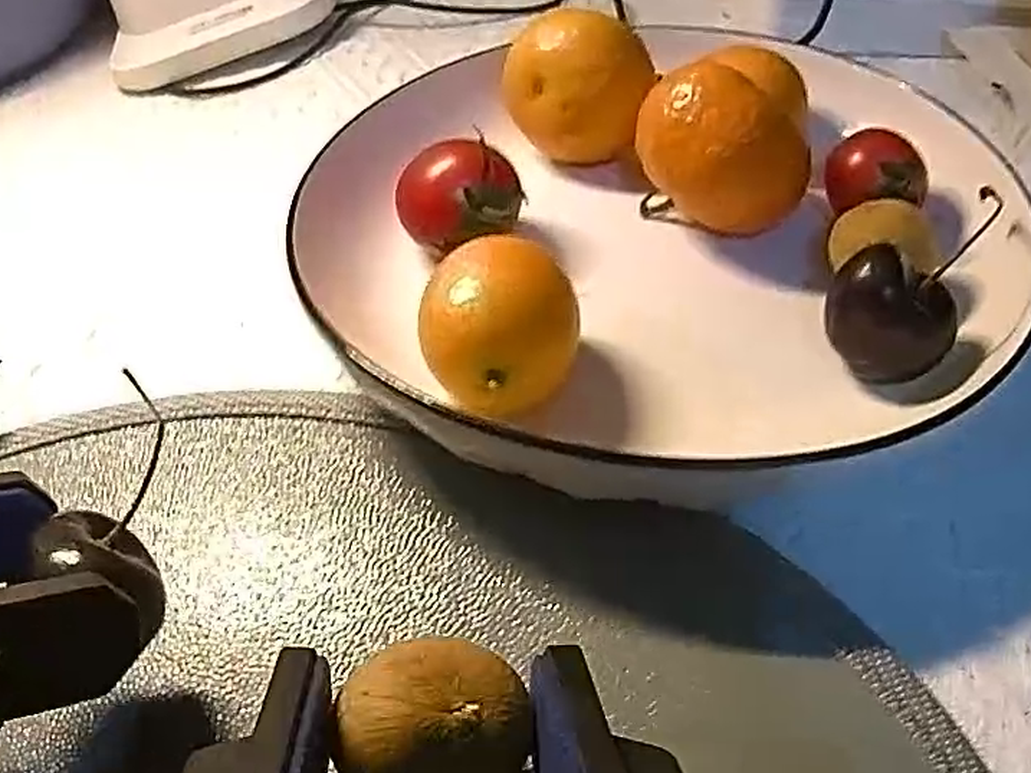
Query: Width across the yellow fruit seen at (498, 326), please. Answer in a sentence.
Result: The estimated width of the yellow fruit seen at (498, 326) is 3.1 centimetres.
Query: what depth is the brownish round fruit seen at (434, 721) at
Answer in a sentence.
Result: From the viewpoint of this photo, the brownish round fruit seen at (434, 721) is 10.9 centimetres away.
